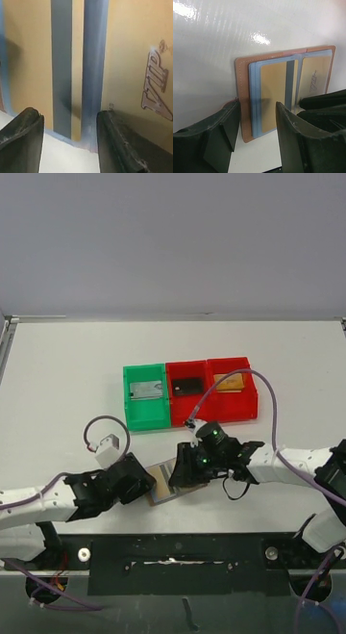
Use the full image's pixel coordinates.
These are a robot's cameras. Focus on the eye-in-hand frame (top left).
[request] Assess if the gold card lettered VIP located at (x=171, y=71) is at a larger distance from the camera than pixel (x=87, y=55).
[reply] no
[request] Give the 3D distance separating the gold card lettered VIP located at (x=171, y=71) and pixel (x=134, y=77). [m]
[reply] 0.017m
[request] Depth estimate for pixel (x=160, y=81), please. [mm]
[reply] 131mm
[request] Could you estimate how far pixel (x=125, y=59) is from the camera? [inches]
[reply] 5.4in
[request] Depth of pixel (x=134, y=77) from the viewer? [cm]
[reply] 13.8cm
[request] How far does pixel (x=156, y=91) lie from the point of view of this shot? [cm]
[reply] 13.4cm
